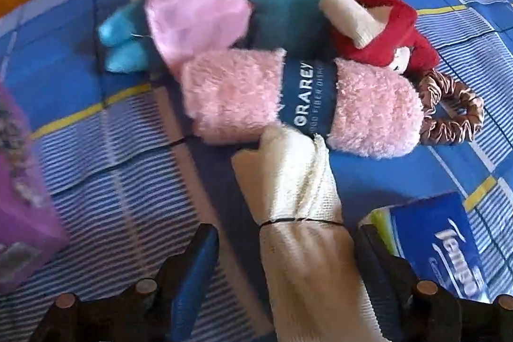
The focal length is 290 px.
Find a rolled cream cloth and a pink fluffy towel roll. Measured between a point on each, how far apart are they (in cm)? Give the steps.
Rolled cream cloth: pixel (305, 229), depth ~ 11.3 cm
Pink fluffy towel roll: pixel (302, 102), depth ~ 13.3 cm
Difference across the image ~ 5.4 cm
Depth difference = 13.3 - 11.3 = 2.0 cm
Distance = sqrt(difference across the image**2 + depth difference**2) = sqrt(5.4**2 + 2.0**2) = 5.8 cm
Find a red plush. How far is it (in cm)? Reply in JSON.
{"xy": [382, 36], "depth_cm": 13.3}
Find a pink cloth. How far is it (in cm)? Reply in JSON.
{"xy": [196, 14], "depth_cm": 14.3}
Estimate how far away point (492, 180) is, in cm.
16.3
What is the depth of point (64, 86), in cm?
15.6
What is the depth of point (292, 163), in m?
0.123
